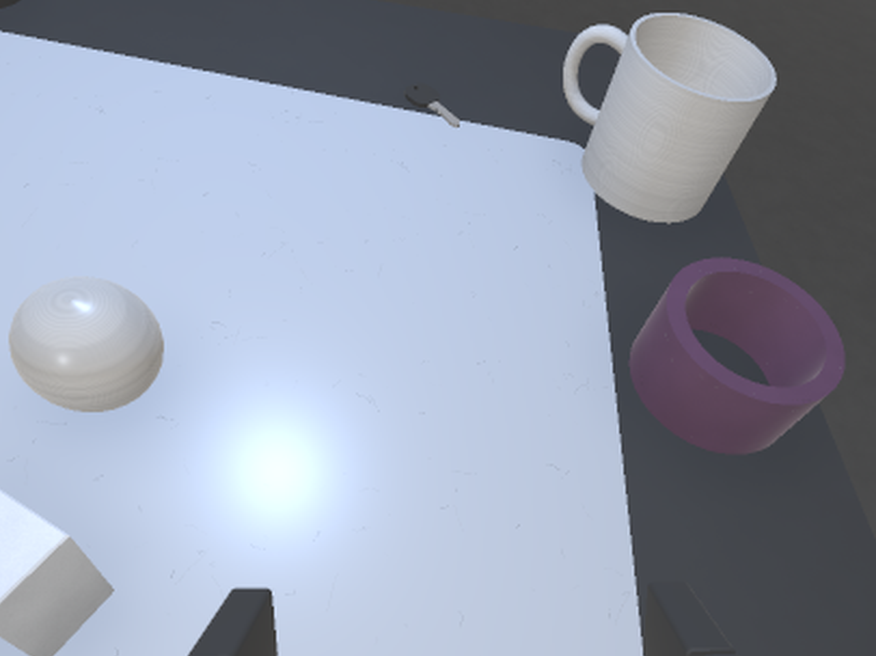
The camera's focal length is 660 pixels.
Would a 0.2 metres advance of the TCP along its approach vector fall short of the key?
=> yes
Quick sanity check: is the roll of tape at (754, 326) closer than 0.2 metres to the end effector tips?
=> no
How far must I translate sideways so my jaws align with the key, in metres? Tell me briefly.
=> Best guess: 0.020 metres to the left.
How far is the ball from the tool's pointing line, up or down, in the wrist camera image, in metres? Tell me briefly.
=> Roughly 0.054 metres up.
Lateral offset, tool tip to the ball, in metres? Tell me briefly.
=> Something like 0.143 metres to the left.
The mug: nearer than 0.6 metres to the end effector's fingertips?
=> yes
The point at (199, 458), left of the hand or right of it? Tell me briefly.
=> My answer: left.
